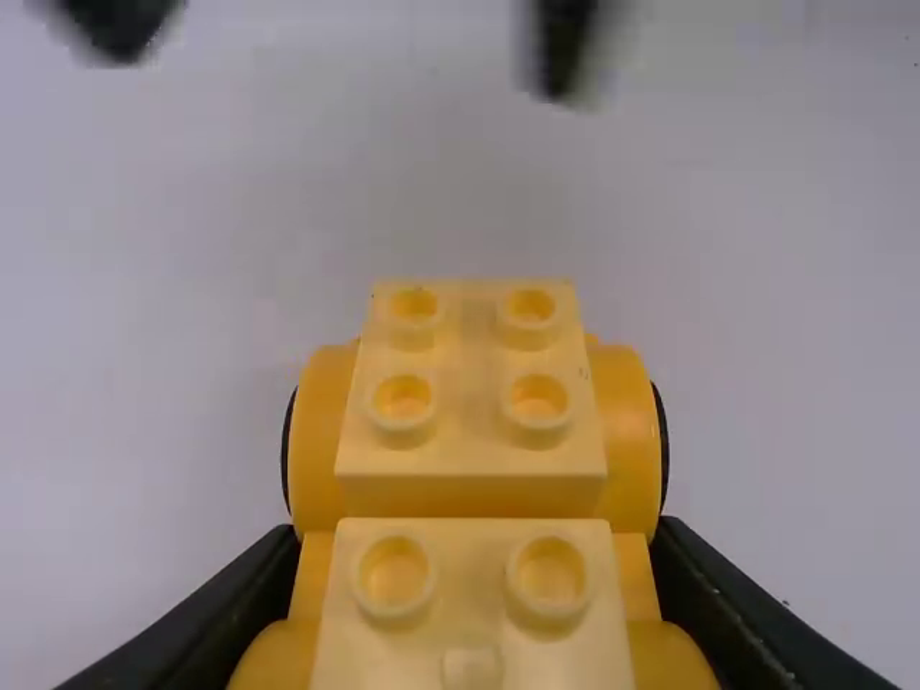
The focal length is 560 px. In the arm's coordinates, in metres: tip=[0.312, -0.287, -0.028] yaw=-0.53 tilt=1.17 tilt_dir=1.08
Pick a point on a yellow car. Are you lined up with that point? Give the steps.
Yellow car: pixel (472, 457)
Going straight down, the gripper lands at: (475, 554)
Offset right in the image ≈ 0.002 m
Offset up in the image ≈ 0.000 m
Image right, in the arm's axes = (cos(yaw), sin(yaw)) = (cos(-0.53), sin(-0.53)) = (0.863, -0.506)
Image up, in the arm's axes = (-sin(yaw), cos(yaw)) = (0.506, 0.863)
Move = offset right × image right + offset up × image up = 0.002 × (0.863, -0.506) + 0.000 × (0.506, 0.863) = (0.002, -0.001) m
New position = tip + move = (0.312, -0.287) + (0.002, -0.001) = (0.314, -0.288) m
Length of the move = √(0.002² + (-0.001)²) = 0.002 m
Lined up (within 0.02 m)? 0.002 < 0.02, so yes
